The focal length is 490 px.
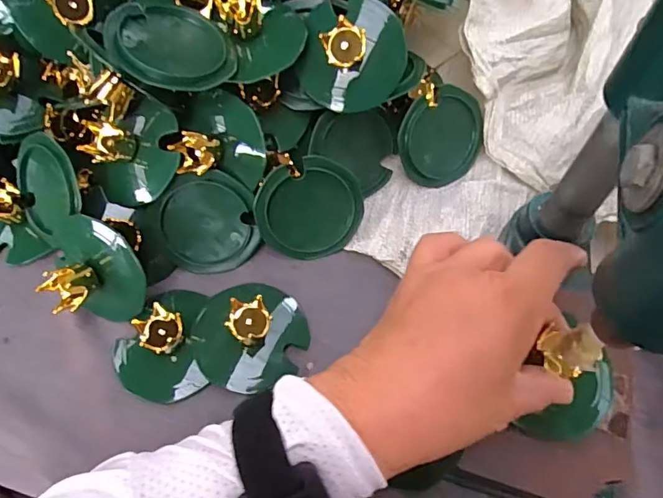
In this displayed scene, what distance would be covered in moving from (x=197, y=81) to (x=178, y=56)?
0.018m

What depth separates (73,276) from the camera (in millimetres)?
297

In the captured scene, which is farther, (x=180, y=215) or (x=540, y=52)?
(x=540, y=52)

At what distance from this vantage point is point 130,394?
0.313m

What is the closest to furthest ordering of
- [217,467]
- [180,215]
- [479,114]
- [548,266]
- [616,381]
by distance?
[217,467] → [548,266] → [616,381] → [180,215] → [479,114]

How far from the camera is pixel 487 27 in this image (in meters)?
0.397

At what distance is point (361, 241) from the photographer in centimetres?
36.3

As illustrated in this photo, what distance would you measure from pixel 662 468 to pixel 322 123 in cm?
31.2

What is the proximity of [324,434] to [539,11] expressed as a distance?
421 mm

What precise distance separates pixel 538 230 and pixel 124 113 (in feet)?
0.948

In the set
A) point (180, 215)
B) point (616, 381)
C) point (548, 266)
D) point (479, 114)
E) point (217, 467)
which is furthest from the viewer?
point (479, 114)

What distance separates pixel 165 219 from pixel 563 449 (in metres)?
0.285

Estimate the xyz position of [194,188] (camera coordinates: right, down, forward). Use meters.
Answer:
(-0.093, -0.041, 0.332)

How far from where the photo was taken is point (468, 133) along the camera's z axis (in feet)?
1.268

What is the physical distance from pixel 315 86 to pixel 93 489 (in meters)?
0.281

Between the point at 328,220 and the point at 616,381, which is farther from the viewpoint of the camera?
the point at 328,220

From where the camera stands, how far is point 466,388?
0.664 feet

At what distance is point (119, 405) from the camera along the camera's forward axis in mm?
300

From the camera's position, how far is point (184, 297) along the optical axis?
0.378 metres

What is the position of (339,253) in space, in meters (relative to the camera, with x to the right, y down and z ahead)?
(0.006, 0.003, 0.365)

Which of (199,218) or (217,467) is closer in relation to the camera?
(217,467)

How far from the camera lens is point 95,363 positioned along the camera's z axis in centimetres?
32.0

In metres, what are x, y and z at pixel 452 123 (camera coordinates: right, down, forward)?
(0.094, -0.098, 0.379)
